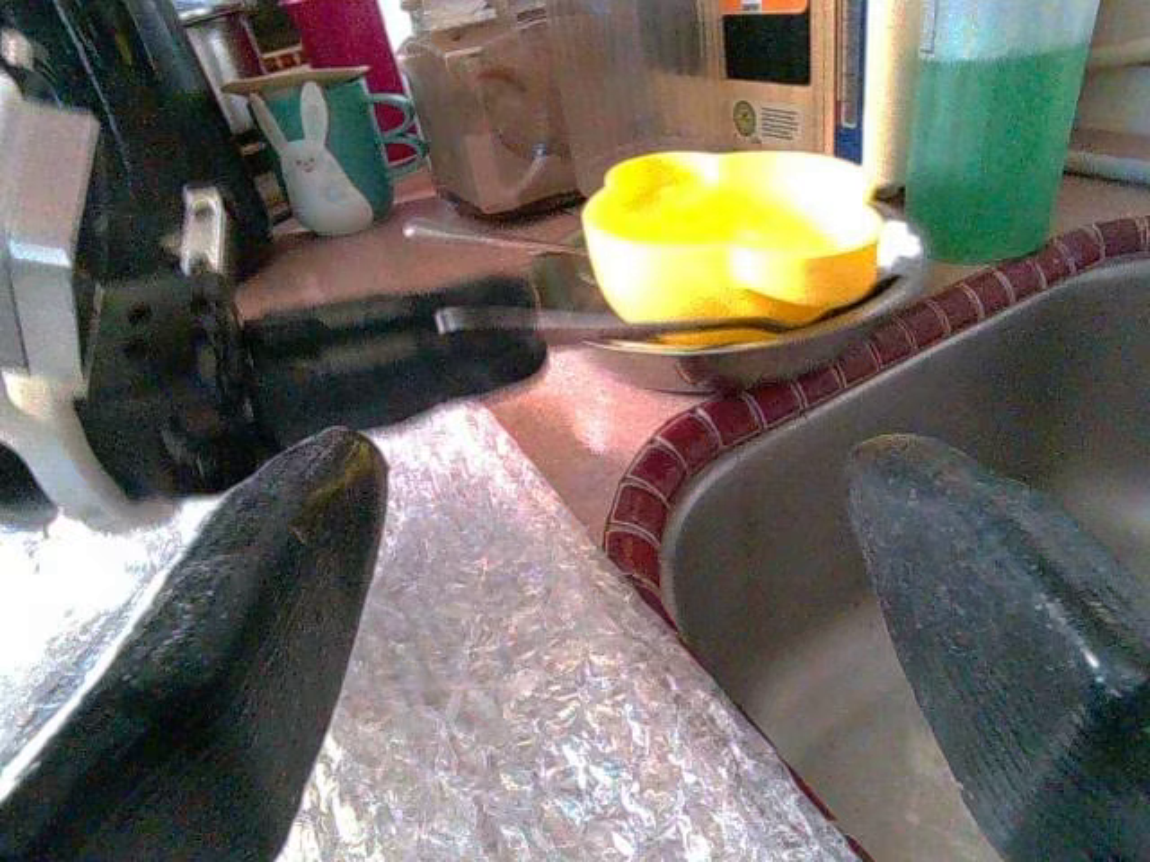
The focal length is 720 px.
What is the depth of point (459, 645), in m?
0.169
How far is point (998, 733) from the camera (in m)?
0.068
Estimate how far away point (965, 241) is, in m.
0.312
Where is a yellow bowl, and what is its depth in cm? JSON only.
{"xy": [809, 264], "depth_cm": 23.2}
